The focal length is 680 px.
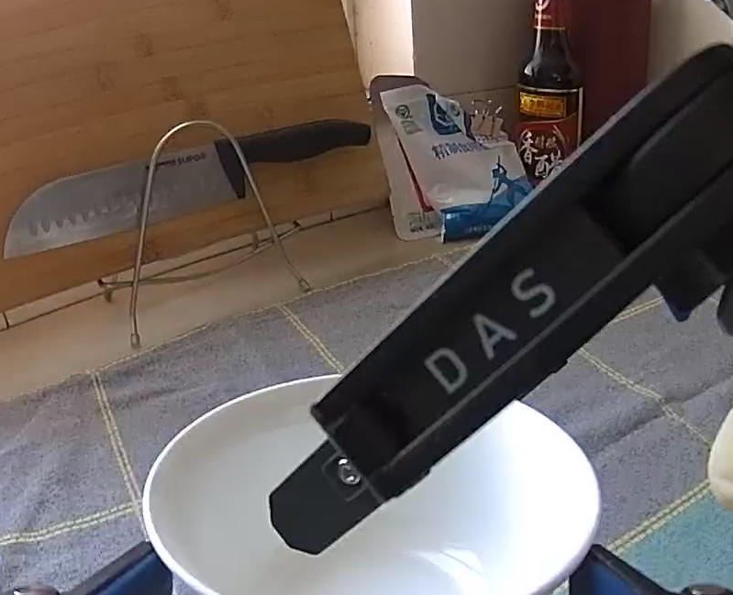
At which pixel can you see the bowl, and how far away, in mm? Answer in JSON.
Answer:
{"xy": [458, 552], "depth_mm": 169}

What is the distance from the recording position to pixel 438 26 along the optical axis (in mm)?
656

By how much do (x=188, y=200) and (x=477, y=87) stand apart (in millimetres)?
364

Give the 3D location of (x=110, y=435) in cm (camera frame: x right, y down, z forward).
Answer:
(-15.6, 8.1, 38.8)

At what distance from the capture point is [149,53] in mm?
482

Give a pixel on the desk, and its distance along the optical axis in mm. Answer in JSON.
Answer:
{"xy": [15, 360], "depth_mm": 478}

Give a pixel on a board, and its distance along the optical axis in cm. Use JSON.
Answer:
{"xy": [143, 94], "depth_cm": 48.0}

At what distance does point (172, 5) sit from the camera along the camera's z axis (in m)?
0.489

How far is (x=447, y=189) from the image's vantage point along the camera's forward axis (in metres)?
0.614

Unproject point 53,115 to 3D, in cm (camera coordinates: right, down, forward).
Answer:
(-22.5, -13.8, 44.8)

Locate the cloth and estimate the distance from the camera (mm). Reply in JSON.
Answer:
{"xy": [33, 470], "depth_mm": 357}

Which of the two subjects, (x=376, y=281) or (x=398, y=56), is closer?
(x=376, y=281)

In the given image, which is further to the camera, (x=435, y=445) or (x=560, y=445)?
(x=560, y=445)

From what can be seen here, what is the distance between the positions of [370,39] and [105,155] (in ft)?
1.172

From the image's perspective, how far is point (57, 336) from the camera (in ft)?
1.662

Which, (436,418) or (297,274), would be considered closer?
(436,418)

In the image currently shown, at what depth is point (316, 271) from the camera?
1.874 feet

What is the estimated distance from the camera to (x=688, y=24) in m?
0.623

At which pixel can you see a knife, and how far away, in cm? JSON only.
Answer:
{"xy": [161, 195], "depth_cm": 48.1}

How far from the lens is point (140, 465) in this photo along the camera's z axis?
365 millimetres

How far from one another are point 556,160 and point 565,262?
0.601 m

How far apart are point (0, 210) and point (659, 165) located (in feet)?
1.509
